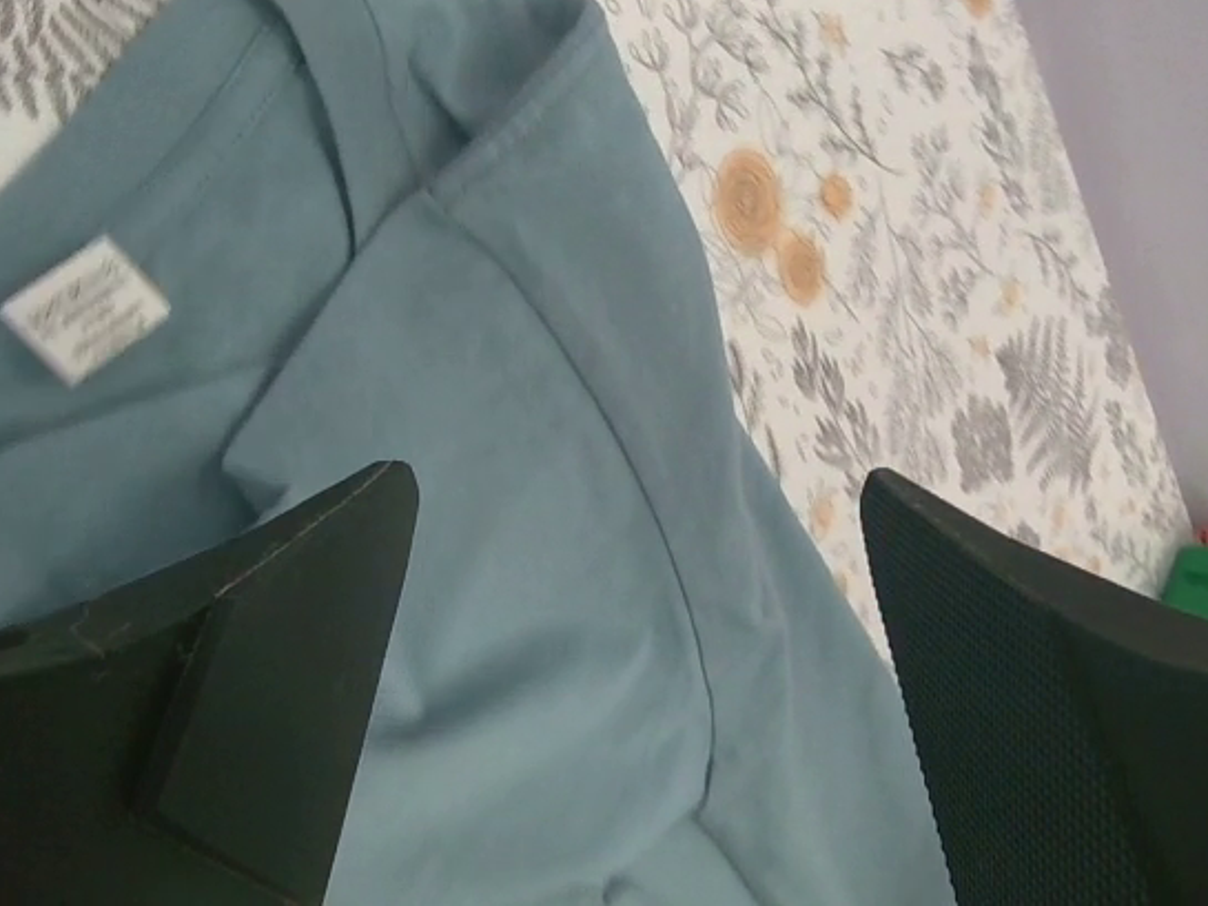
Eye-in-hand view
| gripper opening for the white neck label at x=87, y=309 | 2.6 centimetres |
| the white neck label at x=87, y=309 observed depth | 17.9 centimetres |
